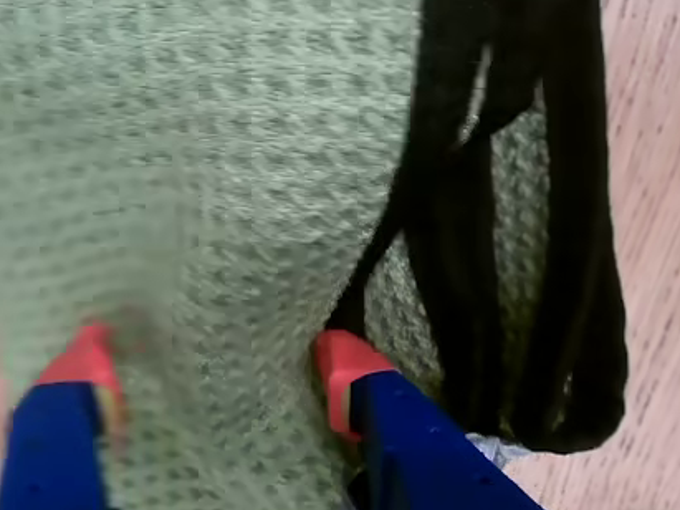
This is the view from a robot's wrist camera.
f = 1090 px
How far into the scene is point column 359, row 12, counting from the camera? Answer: Somewhere near 0.193 meters.
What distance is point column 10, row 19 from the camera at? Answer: Estimated at 0.193 meters.
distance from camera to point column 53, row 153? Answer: 0.201 meters.
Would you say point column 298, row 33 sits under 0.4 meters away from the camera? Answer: Yes.
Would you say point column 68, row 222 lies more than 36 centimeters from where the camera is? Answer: No.
